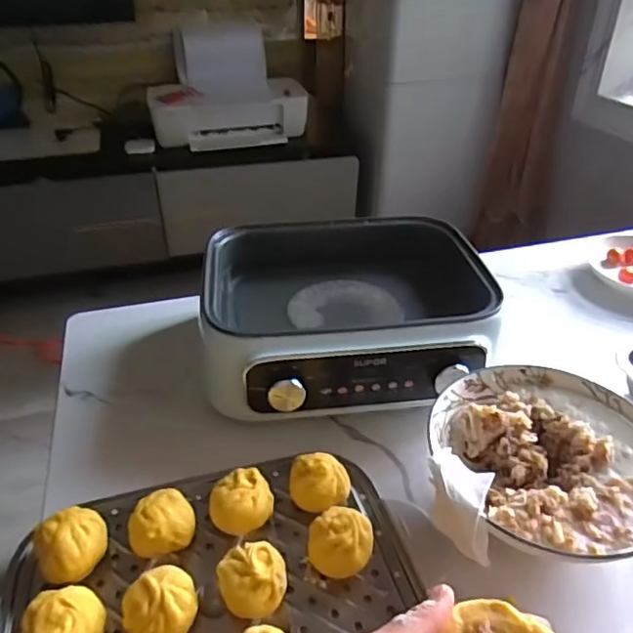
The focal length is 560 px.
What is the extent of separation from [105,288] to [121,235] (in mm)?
160

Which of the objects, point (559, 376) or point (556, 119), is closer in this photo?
point (559, 376)

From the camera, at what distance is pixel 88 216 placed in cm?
153.8

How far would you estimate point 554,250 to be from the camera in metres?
0.906

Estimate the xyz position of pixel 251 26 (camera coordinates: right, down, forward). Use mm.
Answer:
(-185, -823, 1597)

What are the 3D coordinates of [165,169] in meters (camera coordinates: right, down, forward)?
(-0.399, -0.389, 1.487)

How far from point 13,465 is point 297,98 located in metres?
1.112

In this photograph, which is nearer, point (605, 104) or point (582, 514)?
point (582, 514)

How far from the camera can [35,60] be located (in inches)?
58.38

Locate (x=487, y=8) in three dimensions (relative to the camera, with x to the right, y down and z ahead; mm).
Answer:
(425, -763, 1392)

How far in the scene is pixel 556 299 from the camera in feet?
2.660

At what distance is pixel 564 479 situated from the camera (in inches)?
18.63

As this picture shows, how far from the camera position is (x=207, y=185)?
1.525m

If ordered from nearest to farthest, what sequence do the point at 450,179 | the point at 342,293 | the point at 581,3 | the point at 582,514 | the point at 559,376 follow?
the point at 582,514 < the point at 559,376 < the point at 342,293 < the point at 581,3 < the point at 450,179

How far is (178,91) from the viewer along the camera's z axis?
1448 mm

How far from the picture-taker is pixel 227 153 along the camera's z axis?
152.3cm

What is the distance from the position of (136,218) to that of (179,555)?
1.288 metres

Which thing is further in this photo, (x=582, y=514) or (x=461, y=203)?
(x=461, y=203)

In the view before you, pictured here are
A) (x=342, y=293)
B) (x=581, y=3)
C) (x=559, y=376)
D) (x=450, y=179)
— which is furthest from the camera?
(x=450, y=179)

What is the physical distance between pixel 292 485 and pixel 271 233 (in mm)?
329

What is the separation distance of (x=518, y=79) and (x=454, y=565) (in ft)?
4.382

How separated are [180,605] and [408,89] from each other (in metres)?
1.355

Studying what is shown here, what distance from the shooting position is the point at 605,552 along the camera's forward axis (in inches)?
15.93
